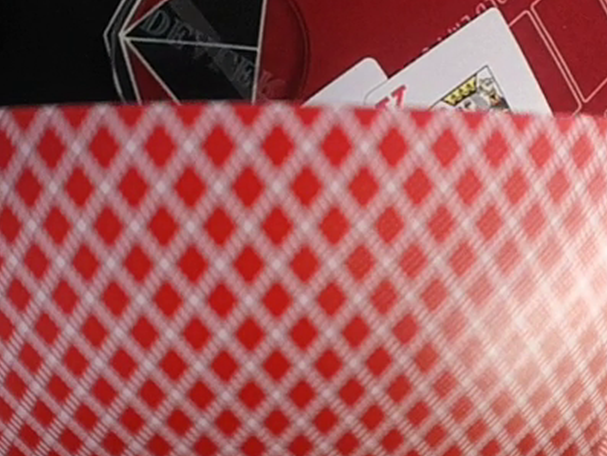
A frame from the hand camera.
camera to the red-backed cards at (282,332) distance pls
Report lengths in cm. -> approximately 4.0 cm
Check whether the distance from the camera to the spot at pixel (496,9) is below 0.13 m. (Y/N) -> N
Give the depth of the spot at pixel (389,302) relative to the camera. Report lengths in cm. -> approximately 4.0 cm
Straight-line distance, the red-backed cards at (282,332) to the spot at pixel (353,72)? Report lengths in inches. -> approximately 5.3 in
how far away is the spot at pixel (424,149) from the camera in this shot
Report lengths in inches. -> approximately 1.4 in
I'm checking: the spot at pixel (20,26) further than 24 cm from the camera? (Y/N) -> N
